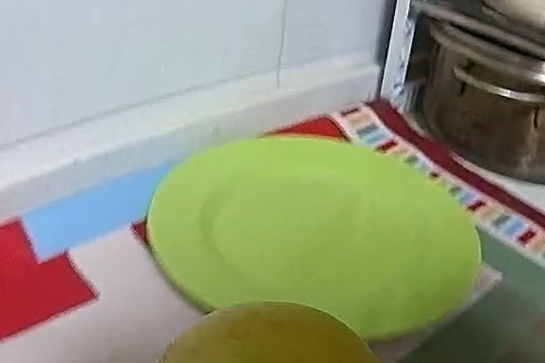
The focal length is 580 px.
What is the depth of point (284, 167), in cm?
45.0
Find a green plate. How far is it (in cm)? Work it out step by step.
Pixel: (335, 229)
Endpoints: (152, 201), (479, 264)
Size in pixels = √((479 − 152)² + (264 − 201)²) = 333 px
Actual size ≈ 22.0 cm
Distance = focal length × actual size / size in pixels = 580 × 22.0 / 333 = 38.3 cm
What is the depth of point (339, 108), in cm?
54.1
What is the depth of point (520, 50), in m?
0.44
